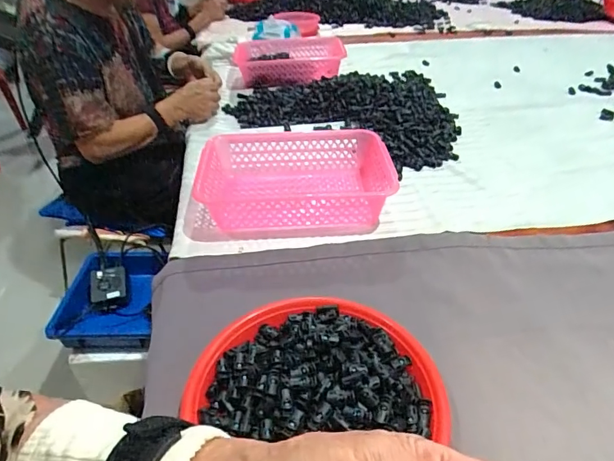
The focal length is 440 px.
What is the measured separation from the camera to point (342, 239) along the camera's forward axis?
67.8 cm

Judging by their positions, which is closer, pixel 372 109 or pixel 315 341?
pixel 315 341

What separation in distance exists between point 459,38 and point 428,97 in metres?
0.719

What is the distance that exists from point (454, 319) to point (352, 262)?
160 mm

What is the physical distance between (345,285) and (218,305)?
0.583 feet

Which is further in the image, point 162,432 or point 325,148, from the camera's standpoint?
point 325,148

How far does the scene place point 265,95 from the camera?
1.128 metres

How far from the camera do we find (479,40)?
5.099ft

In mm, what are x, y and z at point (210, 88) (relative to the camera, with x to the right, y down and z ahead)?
(-223, -330, 1016)

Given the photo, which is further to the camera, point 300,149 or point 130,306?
point 130,306

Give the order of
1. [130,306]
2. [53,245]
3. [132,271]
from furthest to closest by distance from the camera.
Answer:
[53,245] → [132,271] → [130,306]

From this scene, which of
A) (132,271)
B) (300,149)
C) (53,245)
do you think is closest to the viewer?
(300,149)

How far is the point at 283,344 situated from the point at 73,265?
840 mm

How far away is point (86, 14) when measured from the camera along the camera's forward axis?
883 mm

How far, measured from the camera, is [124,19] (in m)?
1.016

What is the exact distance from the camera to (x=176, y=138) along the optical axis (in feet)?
3.395

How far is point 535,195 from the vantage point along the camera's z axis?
0.760m

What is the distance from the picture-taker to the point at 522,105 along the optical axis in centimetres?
107.3

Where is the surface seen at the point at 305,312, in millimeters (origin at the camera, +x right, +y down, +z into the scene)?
(-2, 99, 520)

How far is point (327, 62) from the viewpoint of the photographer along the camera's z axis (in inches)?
46.56

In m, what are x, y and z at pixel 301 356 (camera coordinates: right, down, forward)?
(-0.005, 0.137, 0.473)

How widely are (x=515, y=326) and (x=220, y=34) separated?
4.830 feet

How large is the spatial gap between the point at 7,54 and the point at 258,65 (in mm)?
1276
